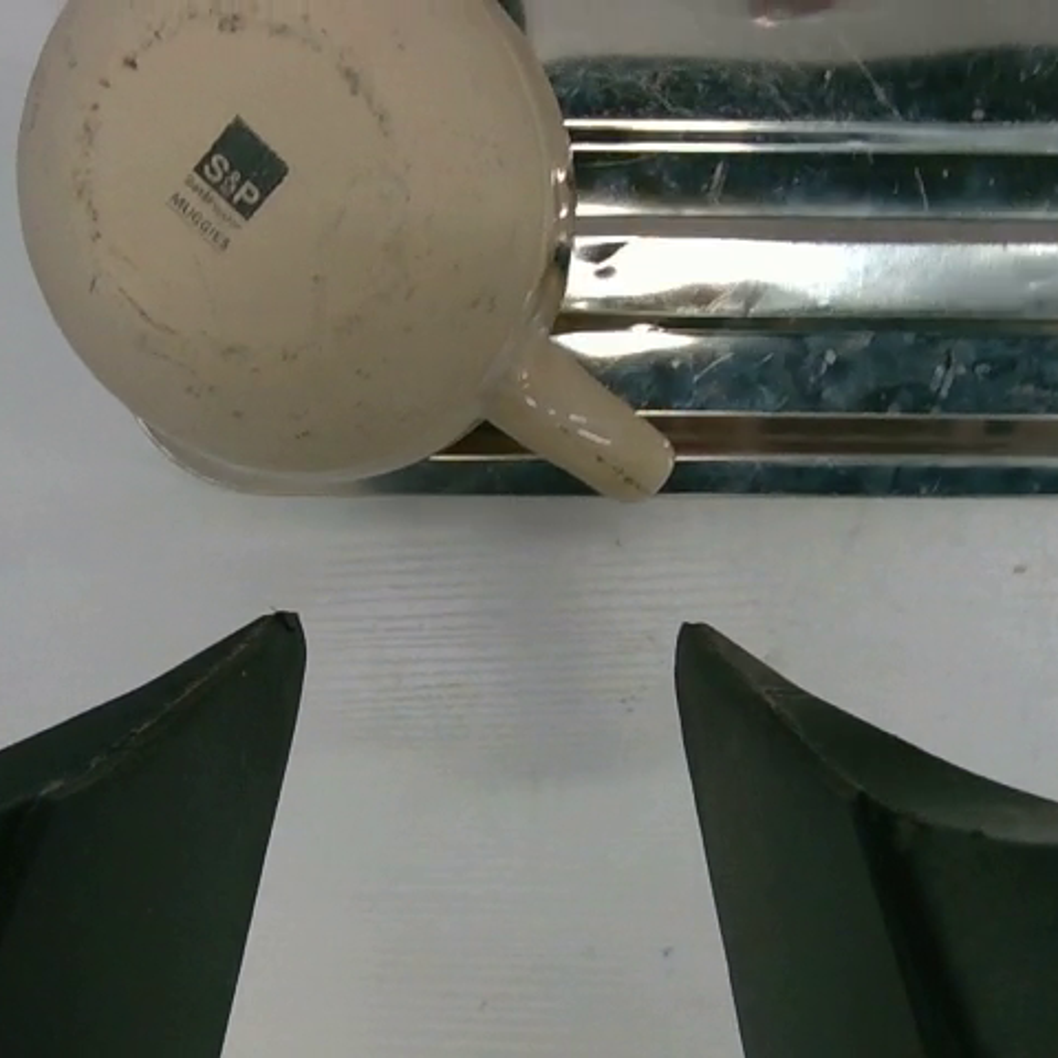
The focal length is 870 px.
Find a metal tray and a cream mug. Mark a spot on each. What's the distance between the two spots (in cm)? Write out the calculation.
Metal tray: at (871, 265), depth ≈ 21.7 cm
Cream mug: at (298, 232), depth ≈ 13.2 cm
Gap in the image plane ≈ 12.4 cm
Depth gap = 21.7 - 13.2 = 8.5 cm
Straight-line distance = sqrt(gap in the image plane^2 + depth gap^2) = sqrt(12.4^2 + 8.5^2) = 15.0 cm
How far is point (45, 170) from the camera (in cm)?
13.5
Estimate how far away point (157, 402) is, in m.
0.14
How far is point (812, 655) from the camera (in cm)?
24.3
